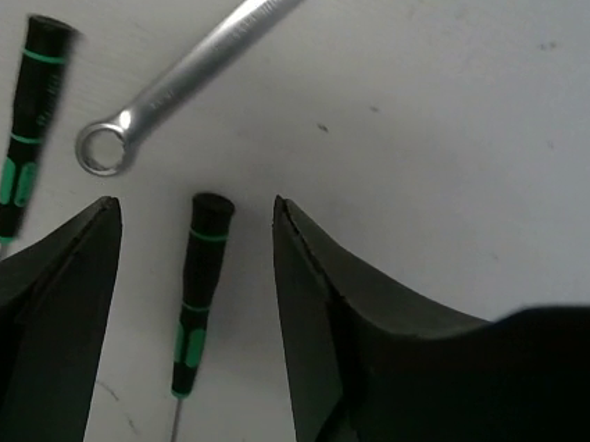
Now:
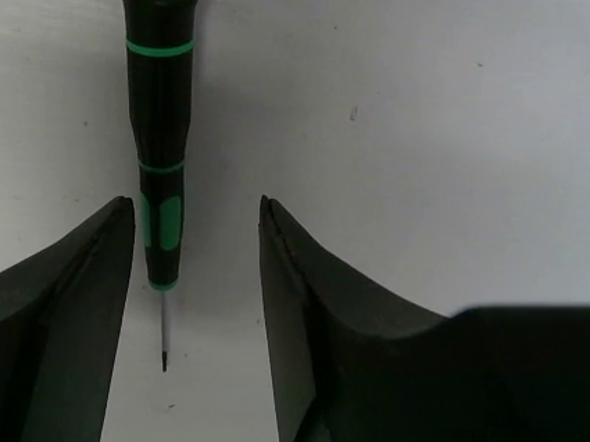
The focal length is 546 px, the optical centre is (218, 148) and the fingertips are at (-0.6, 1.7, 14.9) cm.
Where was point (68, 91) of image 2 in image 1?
[146, 250]
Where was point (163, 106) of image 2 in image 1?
[203, 269]
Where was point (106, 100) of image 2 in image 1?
[167, 260]
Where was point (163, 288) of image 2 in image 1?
[181, 396]
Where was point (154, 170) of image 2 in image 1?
[191, 308]
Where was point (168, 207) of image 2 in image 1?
[195, 335]
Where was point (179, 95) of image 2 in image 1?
[214, 264]
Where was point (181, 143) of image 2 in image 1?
[209, 294]
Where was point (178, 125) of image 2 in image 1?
[210, 282]
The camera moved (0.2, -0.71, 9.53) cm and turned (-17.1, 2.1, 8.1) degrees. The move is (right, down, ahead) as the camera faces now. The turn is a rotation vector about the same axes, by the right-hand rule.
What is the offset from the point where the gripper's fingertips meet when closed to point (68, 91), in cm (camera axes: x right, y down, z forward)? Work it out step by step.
In image 1: (146, 250)
Lens distortion: small
Without the rotation = (146, 250) rotated by (17.1, -2.1, -8.1) degrees = (130, 97)
Shift in x = 130 - 68 = 62 px
Pixels from centre = 130 - 218 = -88 px
Depth = (focal length * move right - pixels from centre * move ahead) / shift = (546 * 0.2 - (-88) * 9.53) / 62 = (109.2 - (-838.64)) / 62 = 947.84 / 62 = 15.3 cm
Right of the camera = (x - centre x) * depth / focal length = (68 - 218) * 15.3 / 546 = -4.2 cm
Down from the camera = (y - centre y) * depth / focal length = (91 - 148) * 15.3 / 546 = -1.6 cm
Offset = (right, down, depth) - fingertips = (-4.2, -1.6, 15.3) - (-0.6, 1.7, 14.9) = (-3.6, -3.3, 0.4) cm
Between the fingers? no
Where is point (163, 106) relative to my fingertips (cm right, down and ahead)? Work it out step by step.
In image 1: (203, 269)
Lens distortion: small
Without the rotation = (203, 269) rotated by (17.1, -2.1, -8.1) degrees = (189, 107)
Shift in x = 189 - 163 = 26 px
Pixels from centre = 189 - 218 = -29 px
Depth = (focal length * move right - pixels from centre * move ahead) / shift = (546 * 0.2 - (-29) * 9.53) / 26 = (109.2 - (-276.37)) / 26 = 385.57 / 26 = 14.8 cm
Right of the camera = (x - centre x) * depth / focal length = (163 - 218) * 14.8 / 546 = -1.5 cm
Down from the camera = (y - centre y) * depth / focal length = (106 - 148) * 14.8 / 546 = -1.1 cm
Offset = (right, down, depth) - fingertips = (-1.5, -1.1, 14.8) - (-0.6, 1.7, 14.9) = (-0.9, -2.8, -0.1) cm
Between the fingers? no
